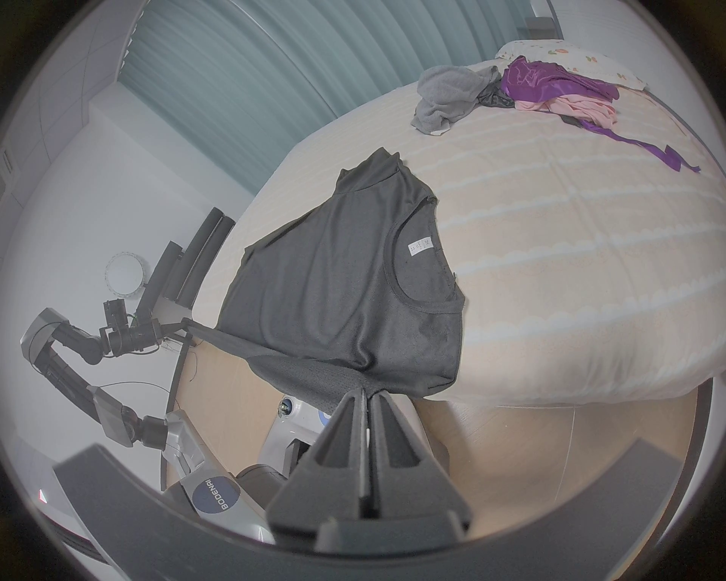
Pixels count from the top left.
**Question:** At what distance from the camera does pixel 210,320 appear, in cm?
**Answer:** 56.5

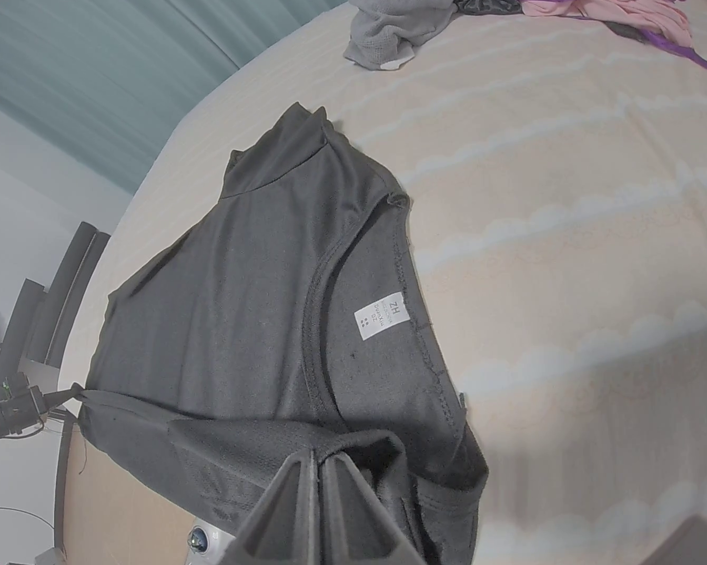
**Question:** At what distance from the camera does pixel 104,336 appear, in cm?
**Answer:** 37.7

